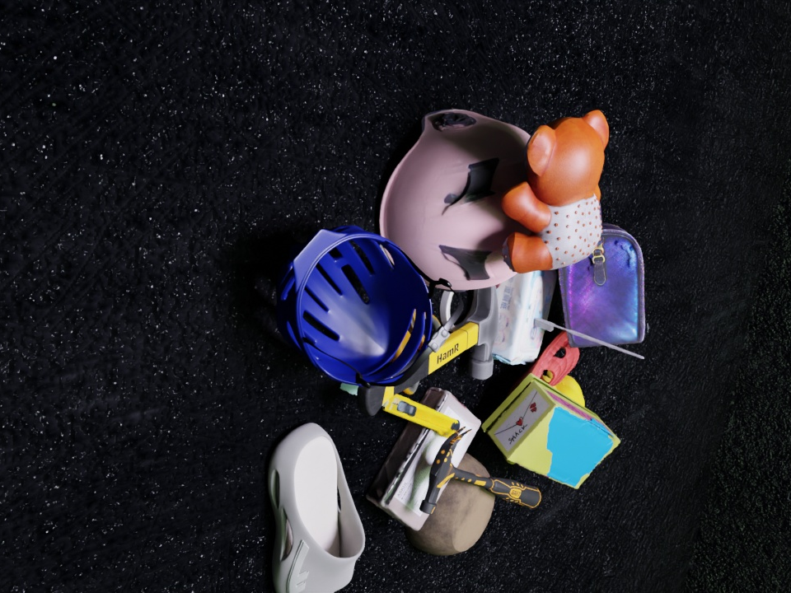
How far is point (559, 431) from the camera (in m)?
1.17
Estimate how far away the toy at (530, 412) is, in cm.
134.0
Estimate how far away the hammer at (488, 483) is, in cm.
112.0
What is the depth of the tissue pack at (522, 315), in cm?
117.7
